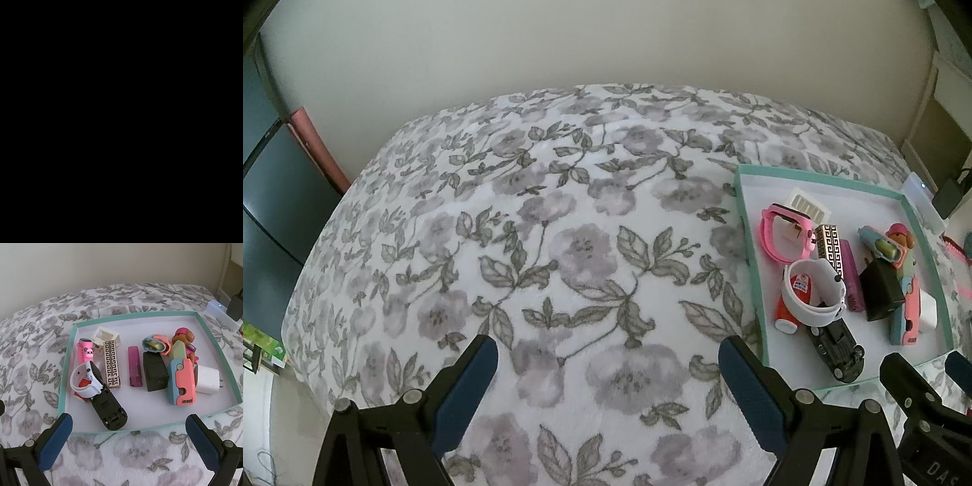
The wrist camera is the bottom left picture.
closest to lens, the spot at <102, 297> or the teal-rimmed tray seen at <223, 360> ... the teal-rimmed tray seen at <223, 360>
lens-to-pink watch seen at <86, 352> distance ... 21.4 centimetres
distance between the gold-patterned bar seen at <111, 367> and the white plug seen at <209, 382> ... 15.6 centimetres
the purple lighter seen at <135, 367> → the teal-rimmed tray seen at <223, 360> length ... 16.9 centimetres
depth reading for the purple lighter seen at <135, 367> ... 22.8 centimetres
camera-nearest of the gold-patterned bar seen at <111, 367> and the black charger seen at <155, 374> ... the black charger
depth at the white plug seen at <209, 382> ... 17.9 centimetres
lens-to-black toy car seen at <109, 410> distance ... 17.9 centimetres
